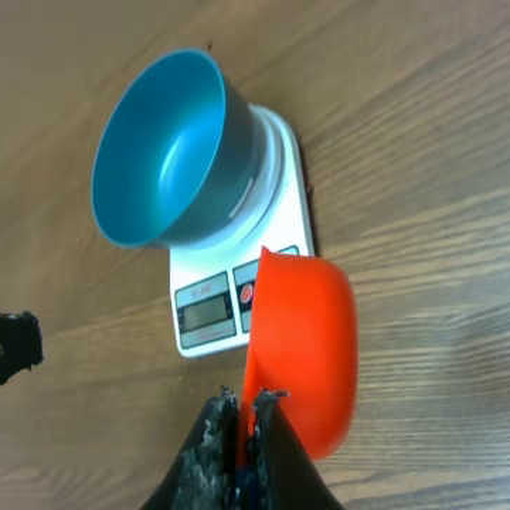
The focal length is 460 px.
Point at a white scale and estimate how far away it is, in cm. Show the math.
Location: (216, 264)
Endpoints: (184, 354), (298, 150)
Size in the image = sqrt((298 - 184)^2 + (354 - 150)^2) = 234 px
Actual size: about 20.3 cm
Distance = focal length * actual size / size in the image = 460 * 20.3 / 234 = 39.9 cm
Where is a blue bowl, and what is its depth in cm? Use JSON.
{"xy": [177, 162], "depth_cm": 44.2}
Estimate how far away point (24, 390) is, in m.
0.61
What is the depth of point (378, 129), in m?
0.36
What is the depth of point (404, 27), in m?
0.36
